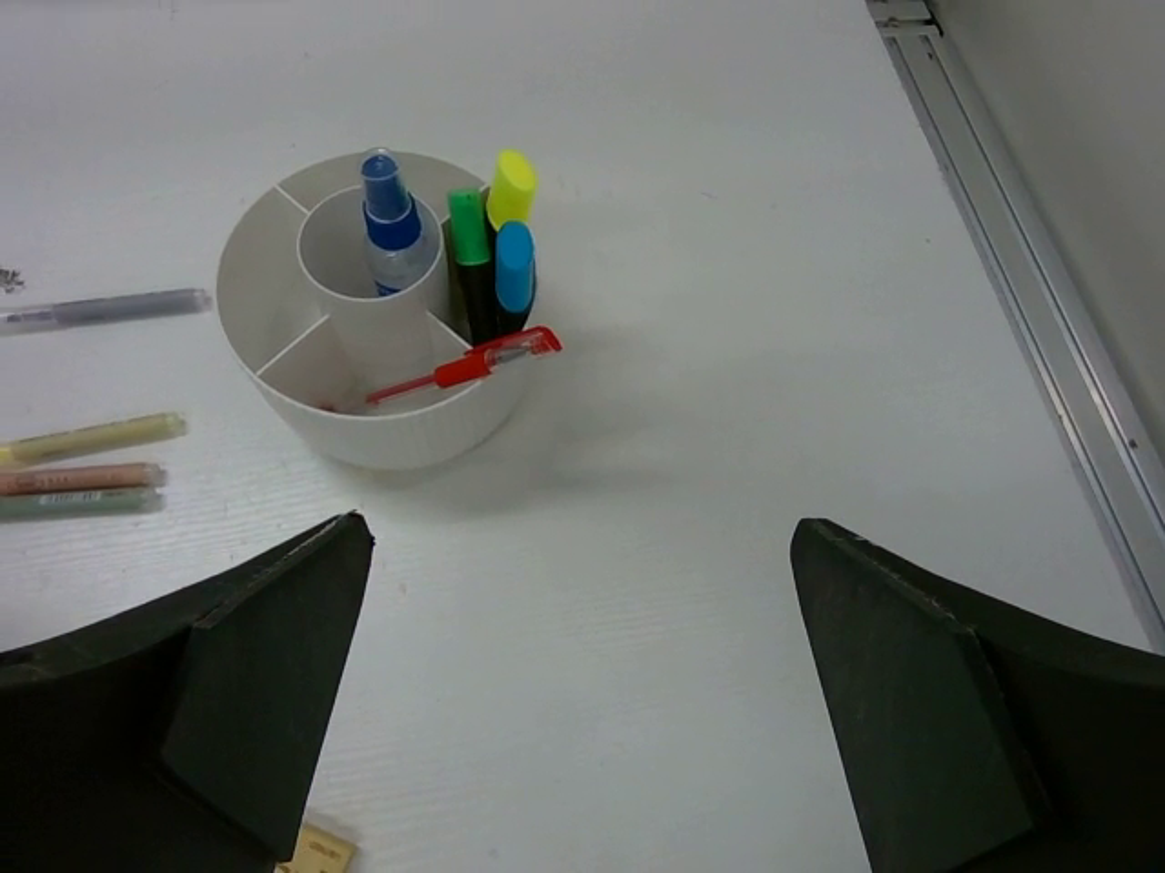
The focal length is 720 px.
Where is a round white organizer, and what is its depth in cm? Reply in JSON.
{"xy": [317, 341], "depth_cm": 32.3}
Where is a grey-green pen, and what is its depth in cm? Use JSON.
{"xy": [66, 504], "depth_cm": 36.3}
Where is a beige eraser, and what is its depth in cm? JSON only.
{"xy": [317, 841], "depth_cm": 31.6}
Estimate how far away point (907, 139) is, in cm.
52.0
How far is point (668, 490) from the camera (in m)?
0.403
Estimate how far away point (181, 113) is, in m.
0.473
